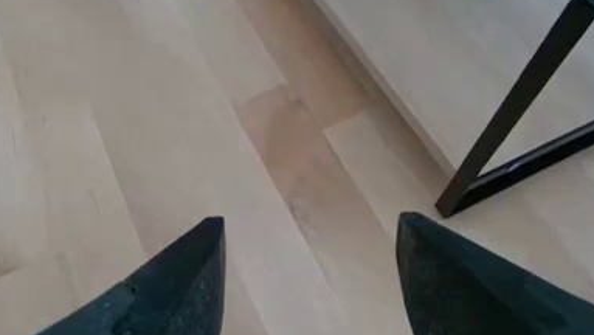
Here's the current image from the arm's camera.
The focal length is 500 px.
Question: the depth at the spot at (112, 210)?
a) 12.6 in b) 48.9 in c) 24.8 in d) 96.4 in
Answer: a

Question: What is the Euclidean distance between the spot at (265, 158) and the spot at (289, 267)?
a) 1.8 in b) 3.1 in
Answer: b

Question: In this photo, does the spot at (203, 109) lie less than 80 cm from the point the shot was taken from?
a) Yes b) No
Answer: a

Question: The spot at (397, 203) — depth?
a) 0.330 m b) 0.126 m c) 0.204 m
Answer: a

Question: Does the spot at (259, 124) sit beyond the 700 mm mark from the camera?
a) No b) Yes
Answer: a

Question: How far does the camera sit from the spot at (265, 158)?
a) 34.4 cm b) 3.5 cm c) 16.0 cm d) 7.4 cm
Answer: a

